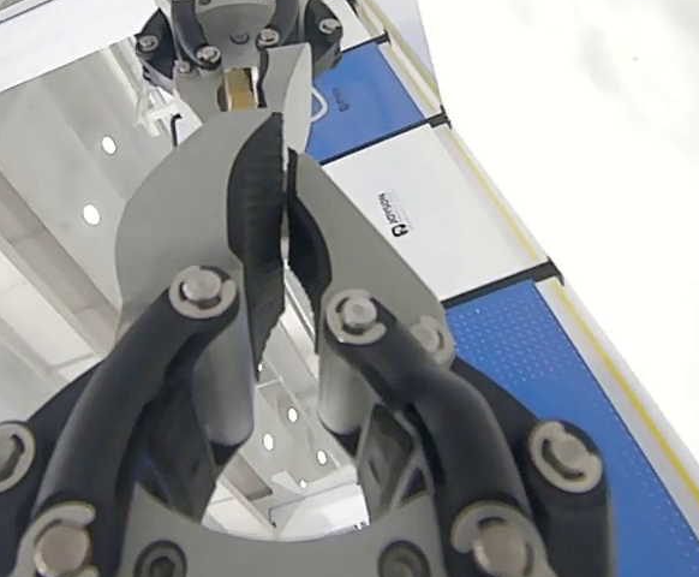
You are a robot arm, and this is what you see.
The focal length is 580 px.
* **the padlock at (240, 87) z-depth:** 21 centimeters
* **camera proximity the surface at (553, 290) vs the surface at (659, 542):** The surface at (659, 542)
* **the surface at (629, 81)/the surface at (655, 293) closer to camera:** The surface at (629, 81)
